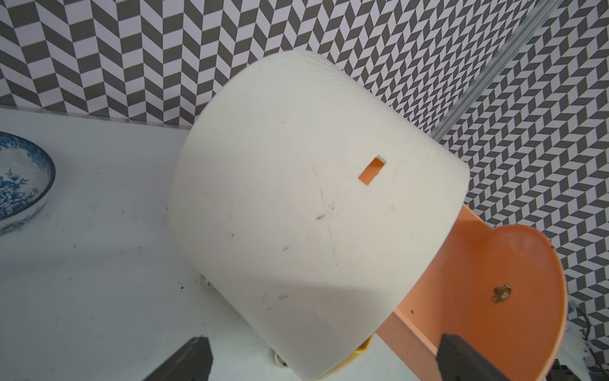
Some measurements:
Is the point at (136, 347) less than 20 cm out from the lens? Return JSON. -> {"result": false}
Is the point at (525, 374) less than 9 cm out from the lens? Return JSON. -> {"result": false}
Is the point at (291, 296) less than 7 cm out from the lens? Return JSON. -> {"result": false}
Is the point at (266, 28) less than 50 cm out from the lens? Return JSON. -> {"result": true}
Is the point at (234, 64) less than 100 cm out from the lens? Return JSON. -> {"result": true}
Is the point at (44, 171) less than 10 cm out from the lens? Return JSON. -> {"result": false}
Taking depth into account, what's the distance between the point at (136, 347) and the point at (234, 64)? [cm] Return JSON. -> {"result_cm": 40.9}
